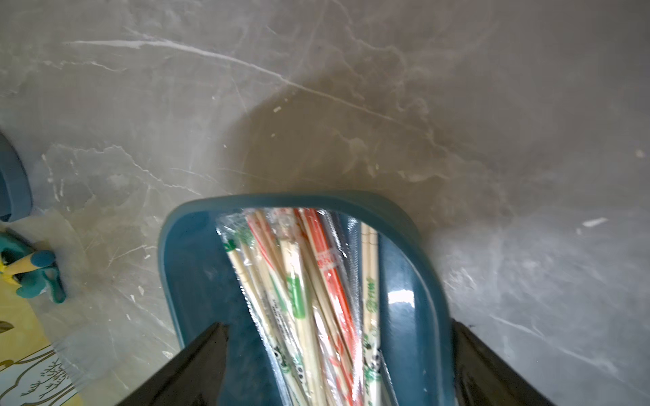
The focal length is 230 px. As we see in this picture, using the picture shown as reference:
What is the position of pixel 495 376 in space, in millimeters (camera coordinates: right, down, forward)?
(45, 44, 62)

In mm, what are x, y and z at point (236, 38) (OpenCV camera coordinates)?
(-67, -112, 164)

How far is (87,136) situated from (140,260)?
14.6 centimetres

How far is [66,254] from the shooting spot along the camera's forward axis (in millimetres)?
356

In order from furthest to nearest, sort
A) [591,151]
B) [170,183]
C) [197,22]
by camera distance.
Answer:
[170,183] > [197,22] > [591,151]

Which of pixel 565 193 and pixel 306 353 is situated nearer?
pixel 565 193

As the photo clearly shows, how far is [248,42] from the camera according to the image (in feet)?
0.529

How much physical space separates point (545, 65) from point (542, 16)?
20mm

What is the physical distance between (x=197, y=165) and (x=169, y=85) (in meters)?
0.067

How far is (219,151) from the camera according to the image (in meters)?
0.193

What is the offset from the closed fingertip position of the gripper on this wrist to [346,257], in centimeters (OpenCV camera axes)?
(1.1, -2.0, 4.3)

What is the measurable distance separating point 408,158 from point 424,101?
31 mm

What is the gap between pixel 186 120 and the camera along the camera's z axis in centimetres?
20.0

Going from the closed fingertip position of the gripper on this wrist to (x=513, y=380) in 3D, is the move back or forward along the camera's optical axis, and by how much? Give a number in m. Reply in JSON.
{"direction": "back", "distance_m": 0.035}

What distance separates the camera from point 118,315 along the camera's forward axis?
0.335 m

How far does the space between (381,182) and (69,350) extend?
2.269 ft

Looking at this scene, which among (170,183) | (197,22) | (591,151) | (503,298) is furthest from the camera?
(170,183)

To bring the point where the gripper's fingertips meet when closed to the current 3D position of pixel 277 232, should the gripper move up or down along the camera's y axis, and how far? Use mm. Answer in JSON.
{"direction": "up", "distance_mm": 34}

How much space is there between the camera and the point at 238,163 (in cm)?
18.8

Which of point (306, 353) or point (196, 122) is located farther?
point (196, 122)

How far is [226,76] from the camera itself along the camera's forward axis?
174 mm

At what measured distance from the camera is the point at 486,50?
0.374 ft

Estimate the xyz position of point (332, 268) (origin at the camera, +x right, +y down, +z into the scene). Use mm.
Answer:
(3, 36, 139)

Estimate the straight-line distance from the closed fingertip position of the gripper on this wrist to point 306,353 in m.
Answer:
0.072

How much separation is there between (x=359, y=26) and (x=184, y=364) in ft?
0.559

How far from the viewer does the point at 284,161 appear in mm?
171

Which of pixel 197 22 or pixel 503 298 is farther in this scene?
pixel 197 22
